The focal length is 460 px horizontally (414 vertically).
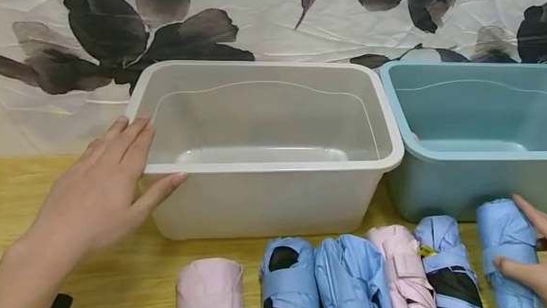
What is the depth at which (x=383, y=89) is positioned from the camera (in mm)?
602

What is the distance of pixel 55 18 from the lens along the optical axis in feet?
1.956

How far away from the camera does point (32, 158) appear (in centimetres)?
76.5

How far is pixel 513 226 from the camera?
0.543 m

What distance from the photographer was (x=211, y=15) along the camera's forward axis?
0.599m

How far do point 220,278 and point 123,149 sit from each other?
19.2 cm

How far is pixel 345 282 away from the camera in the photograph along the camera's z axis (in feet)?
1.719

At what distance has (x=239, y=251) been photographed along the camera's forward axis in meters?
0.630

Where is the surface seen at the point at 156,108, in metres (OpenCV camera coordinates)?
(-0.159, -0.071, 0.664)

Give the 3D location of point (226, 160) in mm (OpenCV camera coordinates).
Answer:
(-71, 9, 747)

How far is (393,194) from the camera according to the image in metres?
0.681

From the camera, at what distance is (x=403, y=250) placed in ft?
1.846

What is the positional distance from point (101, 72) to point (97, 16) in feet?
0.313

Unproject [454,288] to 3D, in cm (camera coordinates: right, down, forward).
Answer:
(20.9, 17.2, 53.8)

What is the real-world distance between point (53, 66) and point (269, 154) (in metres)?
0.327
